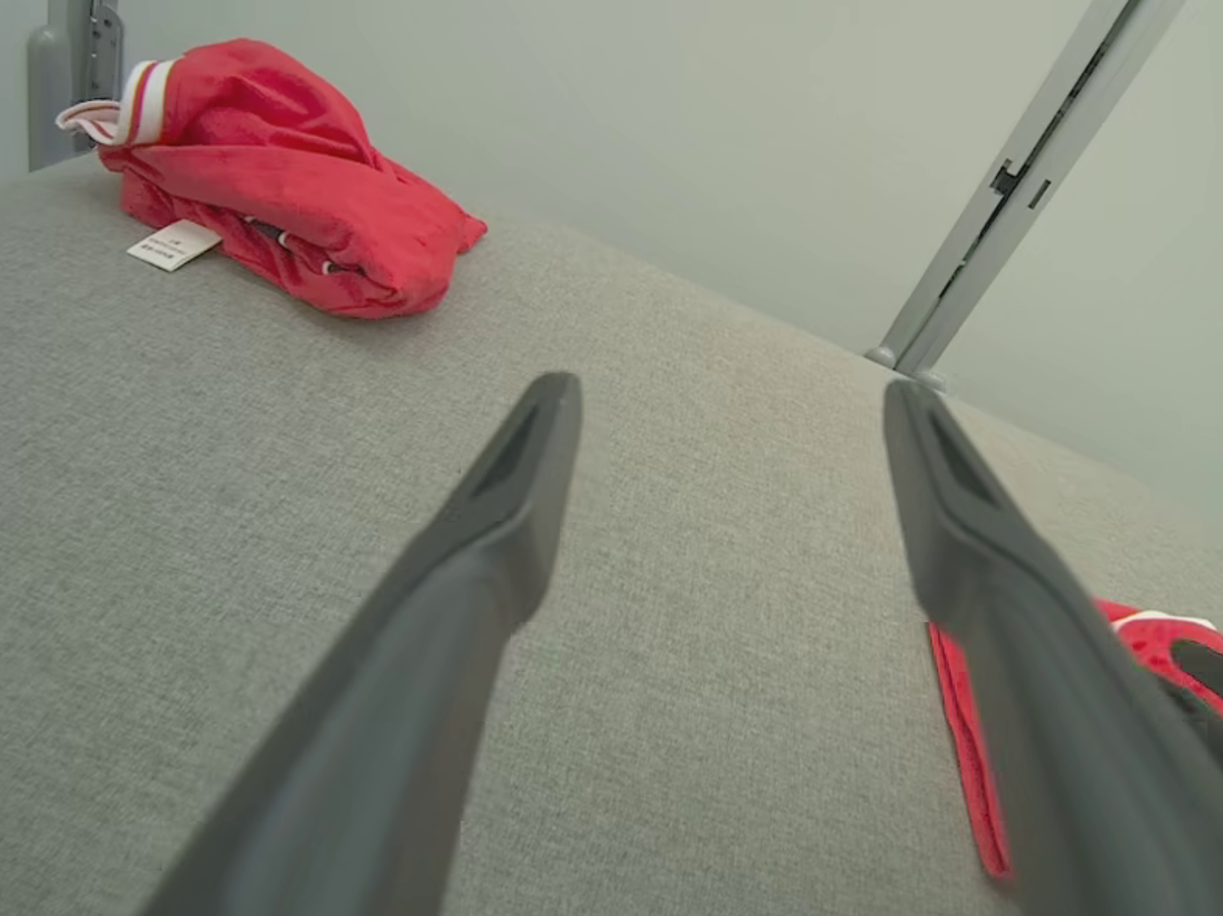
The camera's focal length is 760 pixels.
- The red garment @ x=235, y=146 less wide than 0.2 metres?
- yep
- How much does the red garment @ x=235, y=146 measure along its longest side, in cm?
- Maybe 16.6 centimetres.
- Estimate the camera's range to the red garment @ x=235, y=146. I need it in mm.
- The red garment @ x=235, y=146 sits about 334 millimetres away.
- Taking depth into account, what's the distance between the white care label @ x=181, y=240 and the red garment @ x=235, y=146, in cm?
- They're about 5.3 centimetres apart.
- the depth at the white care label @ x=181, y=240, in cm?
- Somewhere near 34.7 centimetres.
